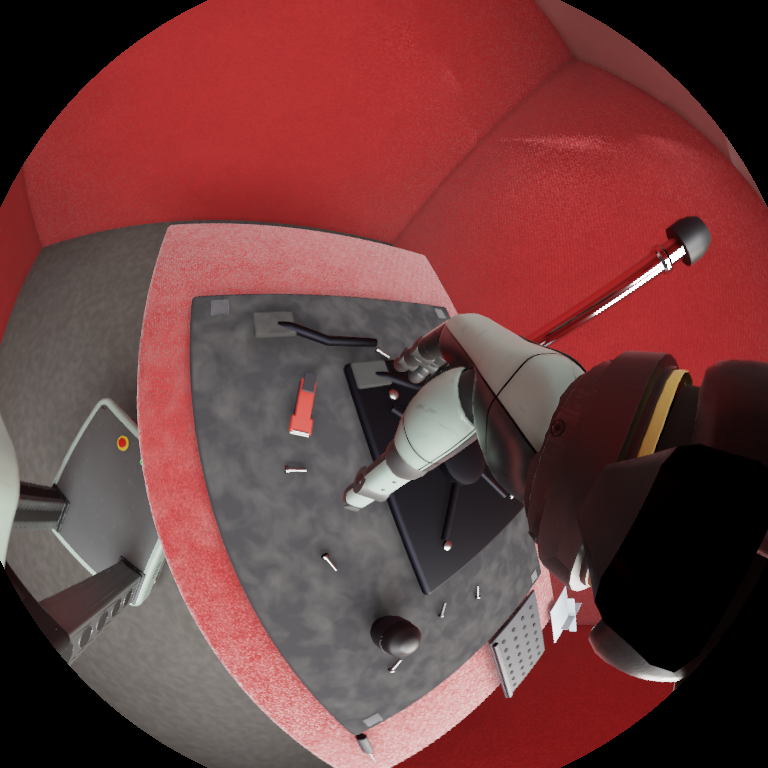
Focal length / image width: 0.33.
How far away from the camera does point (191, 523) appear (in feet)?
0.85

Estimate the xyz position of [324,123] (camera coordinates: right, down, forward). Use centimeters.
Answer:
(-36.0, -157.8, 93.0)

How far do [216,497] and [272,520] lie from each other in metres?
0.09

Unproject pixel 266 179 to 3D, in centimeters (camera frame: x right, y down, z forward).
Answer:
(-78.1, -135.9, 117.8)

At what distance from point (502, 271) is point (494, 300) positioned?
0.21 meters

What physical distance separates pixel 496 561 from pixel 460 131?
2398 mm

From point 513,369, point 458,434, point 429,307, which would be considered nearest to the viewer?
point 513,369

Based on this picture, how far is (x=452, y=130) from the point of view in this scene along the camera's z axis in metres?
1.13

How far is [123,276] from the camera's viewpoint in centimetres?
80.3

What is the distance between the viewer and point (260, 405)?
0.38 metres

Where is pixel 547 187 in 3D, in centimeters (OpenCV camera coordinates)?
(101.0, -121.4, 100.6)

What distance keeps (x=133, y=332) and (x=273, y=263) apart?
3.241ft

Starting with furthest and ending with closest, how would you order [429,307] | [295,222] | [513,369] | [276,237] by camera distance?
[295,222], [429,307], [276,237], [513,369]

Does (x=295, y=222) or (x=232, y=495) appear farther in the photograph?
(x=295, y=222)

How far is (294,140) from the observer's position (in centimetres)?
98.2

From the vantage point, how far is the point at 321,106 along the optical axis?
2.645 feet

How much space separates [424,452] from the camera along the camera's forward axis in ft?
0.32

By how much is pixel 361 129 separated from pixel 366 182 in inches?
18.12

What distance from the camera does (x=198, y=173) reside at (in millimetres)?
884

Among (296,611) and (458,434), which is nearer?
(458,434)

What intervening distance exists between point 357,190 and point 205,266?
164.8 cm

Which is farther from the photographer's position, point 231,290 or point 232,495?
point 231,290

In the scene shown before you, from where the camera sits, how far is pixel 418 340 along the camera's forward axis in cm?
17.8
